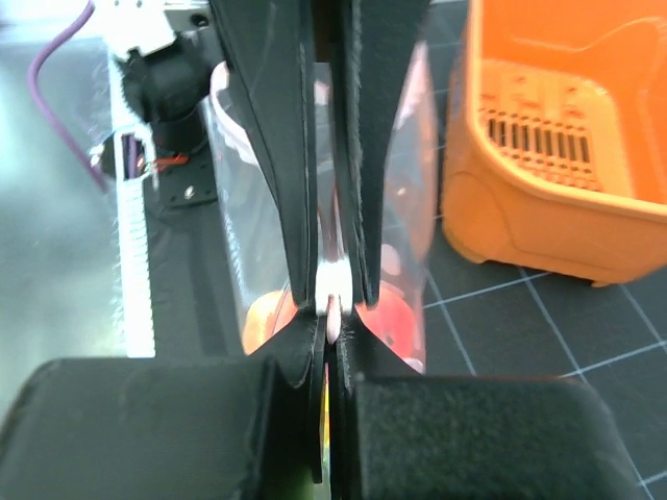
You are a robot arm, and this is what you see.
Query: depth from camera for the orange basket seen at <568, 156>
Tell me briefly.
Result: Roughly 53.6 centimetres from the viewpoint.
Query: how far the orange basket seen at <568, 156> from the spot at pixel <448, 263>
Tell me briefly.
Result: That's roughly 23.7 centimetres.
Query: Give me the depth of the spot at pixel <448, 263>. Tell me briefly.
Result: Its depth is about 46.6 centimetres.
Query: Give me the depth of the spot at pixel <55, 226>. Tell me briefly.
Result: About 45.1 centimetres from the camera.
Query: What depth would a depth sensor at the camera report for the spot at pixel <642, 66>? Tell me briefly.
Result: The camera is 53.3 centimetres from the spot at pixel <642, 66>.
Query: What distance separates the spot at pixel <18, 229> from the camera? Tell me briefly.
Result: That's 44.5 centimetres.
